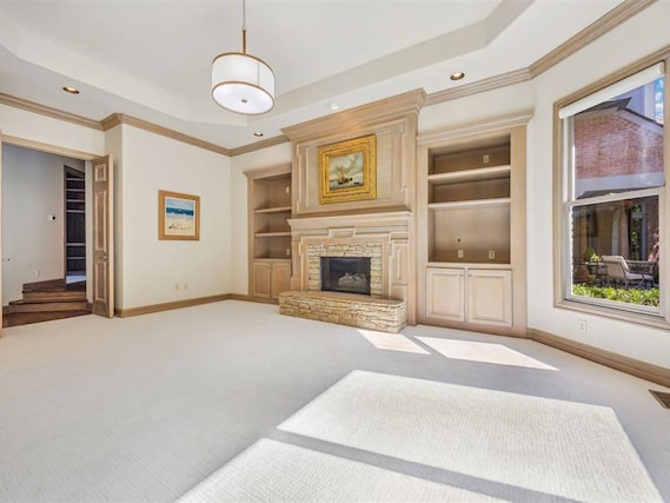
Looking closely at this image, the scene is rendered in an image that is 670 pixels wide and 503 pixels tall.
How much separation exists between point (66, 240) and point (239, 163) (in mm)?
4541

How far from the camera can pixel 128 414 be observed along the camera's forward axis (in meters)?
1.93

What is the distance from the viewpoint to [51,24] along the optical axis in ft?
10.3

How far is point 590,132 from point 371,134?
2.52 metres

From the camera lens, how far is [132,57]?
3686mm

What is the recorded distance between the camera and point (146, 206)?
4.94 metres

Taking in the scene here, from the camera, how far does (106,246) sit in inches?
185

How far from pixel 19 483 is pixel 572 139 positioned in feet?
15.9

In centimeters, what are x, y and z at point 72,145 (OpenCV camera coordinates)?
(-396, -160, 460)

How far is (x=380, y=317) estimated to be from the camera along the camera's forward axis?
3.80 metres

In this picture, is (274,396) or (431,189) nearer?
(274,396)

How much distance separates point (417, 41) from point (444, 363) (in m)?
3.45

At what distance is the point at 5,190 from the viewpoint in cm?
583

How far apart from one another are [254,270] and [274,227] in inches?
38.5

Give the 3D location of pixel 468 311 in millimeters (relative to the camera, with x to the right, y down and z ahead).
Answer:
(1686, 761, 3769)

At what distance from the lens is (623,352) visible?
2.55m

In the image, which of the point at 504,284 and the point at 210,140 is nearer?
the point at 504,284

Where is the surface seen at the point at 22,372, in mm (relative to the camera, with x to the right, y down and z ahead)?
(-2623, 1023, 2569)

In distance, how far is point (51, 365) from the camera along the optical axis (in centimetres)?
272

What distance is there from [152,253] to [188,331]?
1926 millimetres

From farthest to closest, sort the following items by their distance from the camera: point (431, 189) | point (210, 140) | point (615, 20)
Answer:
point (210, 140), point (431, 189), point (615, 20)

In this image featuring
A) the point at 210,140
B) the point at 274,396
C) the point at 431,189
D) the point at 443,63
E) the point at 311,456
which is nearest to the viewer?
the point at 311,456

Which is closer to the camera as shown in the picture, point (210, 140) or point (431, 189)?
point (431, 189)
